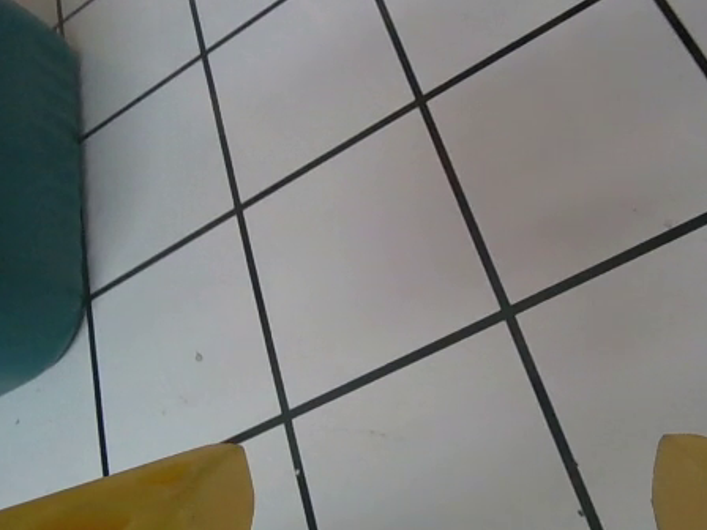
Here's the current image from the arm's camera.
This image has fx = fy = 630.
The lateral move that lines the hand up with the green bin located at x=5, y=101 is 211 millimetres to the left.
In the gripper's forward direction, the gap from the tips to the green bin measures 230 millimetres.
